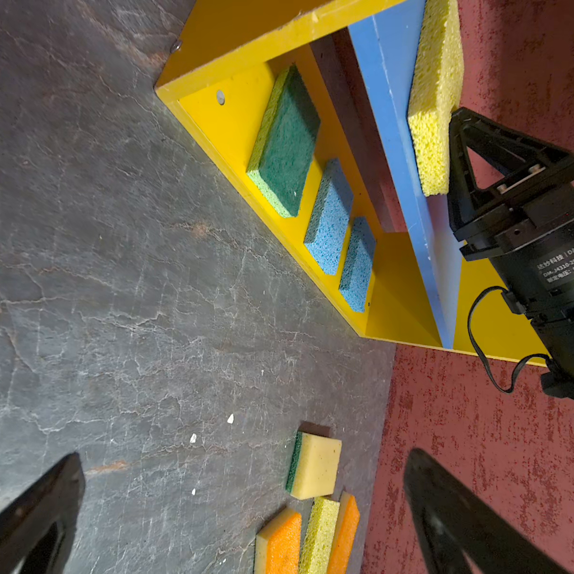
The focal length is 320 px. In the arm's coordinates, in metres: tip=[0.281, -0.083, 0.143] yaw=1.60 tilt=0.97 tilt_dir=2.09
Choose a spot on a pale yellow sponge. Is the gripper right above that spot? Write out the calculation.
Pale yellow sponge: at (440, 58)
Where the gripper would land: (42, 374)
Error right in the picture ≈ 0.165 m
Error up in the picture ≈ 0.173 m
Picture right, in the arm's axes = (cos(yaw), sin(yaw)) = (cos(1.60), sin(1.60)) = (-0.029, 1.000)
Picture up, in the arm's axes = (-sin(yaw), cos(yaw)) = (-1.000, -0.029)
Move = error right × picture right + error up × picture up = 0.165 × (-0.029, 1.000) + 0.173 × (-1.000, -0.029) = (-0.178, 0.160) m
Goal = tip + move = (0.281, -0.083) + (-0.178, 0.160) = (0.103, 0.077) m
Length of the move = √((-0.178)² + 0.160²) = 0.239 m
Lined up (within 0.02 m)? 0.239 ≥ 0.02, so no
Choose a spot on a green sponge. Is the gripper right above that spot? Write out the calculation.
Green sponge: at (284, 146)
Where the gripper would land: (42, 374)
Error right in the picture ≈ 0.195 m
Error up in the picture ≈ 0.156 m
Picture right, in the arm's axes = (cos(yaw), sin(yaw)) = (cos(1.60), sin(1.60)) = (-0.029, 1.000)
Picture up, in the arm's axes = (-sin(yaw), cos(yaw)) = (-1.000, -0.029)
Move = error right × picture right + error up × picture up = 0.195 × (-0.029, 1.000) + 0.156 × (-1.000, -0.029) = (-0.162, 0.190) m
Goal = tip + move = (0.281, -0.083) + (-0.162, 0.190) = (0.119, 0.107) m
Length of the move = √((-0.162)² + 0.190²) = 0.250 m
Lined up (within 0.02 m)? 0.250 ≥ 0.02, so no
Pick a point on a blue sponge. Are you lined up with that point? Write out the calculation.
Blue sponge: at (325, 234)
Where the gripper would land: (42, 374)
Error right in the picture ≈ 0.305 m
Error up in the picture ≈ 0.088 m
Picture right, in the arm's axes = (cos(yaw), sin(yaw)) = (cos(1.60), sin(1.60)) = (-0.029, 1.000)
Picture up, in the arm's axes = (-sin(yaw), cos(yaw)) = (-1.000, -0.029)
Move = error right × picture right + error up × picture up = 0.305 × (-0.029, 1.000) + 0.088 × (-1.000, -0.029) = (-0.097, 0.302) m
Goal = tip + move = (0.281, -0.083) + (-0.097, 0.302) = (0.184, 0.219) m
Length of the move = √((-0.097)² + 0.302²) = 0.317 m
Lined up (within 0.02 m)? 0.317 ≥ 0.02, so no
